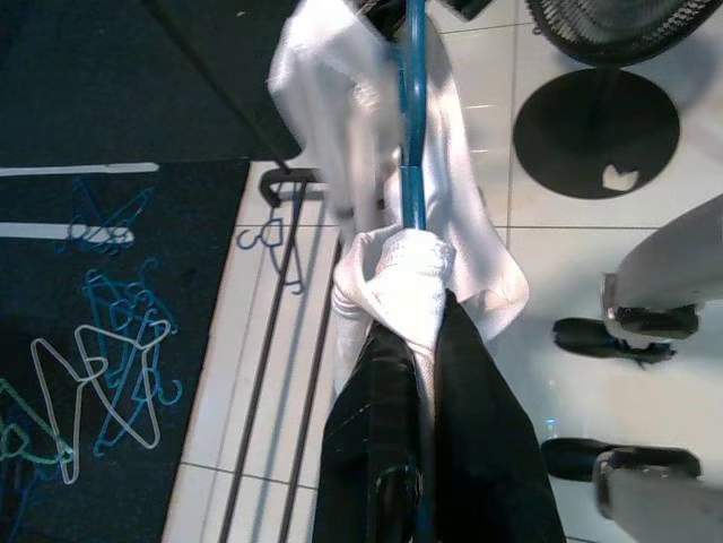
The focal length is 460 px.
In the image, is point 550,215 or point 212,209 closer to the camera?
point 550,215

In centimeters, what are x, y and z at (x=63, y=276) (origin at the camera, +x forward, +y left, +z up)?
(112.9, 74.6, -1.4)

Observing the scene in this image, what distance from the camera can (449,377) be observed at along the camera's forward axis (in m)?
0.070

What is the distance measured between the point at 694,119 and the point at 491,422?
1.079m

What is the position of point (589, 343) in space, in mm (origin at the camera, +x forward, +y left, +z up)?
(772, -375, -122)

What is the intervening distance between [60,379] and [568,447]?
1.050 metres

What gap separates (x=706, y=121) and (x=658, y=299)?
63.1 cm

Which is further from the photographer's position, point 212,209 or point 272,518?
point 212,209

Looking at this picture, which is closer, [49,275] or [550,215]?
[550,215]

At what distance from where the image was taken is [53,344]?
3.495ft

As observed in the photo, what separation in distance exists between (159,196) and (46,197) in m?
0.361

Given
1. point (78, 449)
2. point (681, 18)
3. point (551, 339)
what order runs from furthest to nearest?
point (78, 449) → point (551, 339) → point (681, 18)

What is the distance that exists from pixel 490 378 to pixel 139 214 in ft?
4.045

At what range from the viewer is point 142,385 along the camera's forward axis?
0.974 meters

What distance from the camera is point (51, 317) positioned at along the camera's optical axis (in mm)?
1094

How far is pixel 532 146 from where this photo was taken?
37.22 inches

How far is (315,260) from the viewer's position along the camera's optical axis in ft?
3.242

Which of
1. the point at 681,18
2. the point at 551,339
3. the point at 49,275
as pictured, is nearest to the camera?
the point at 681,18

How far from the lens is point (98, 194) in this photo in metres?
1.202

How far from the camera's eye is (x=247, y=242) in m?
1.048

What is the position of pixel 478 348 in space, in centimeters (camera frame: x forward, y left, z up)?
(7.4, -1.8, -1.3)

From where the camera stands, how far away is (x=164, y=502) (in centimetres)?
87.7

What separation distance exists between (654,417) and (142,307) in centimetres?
102.2
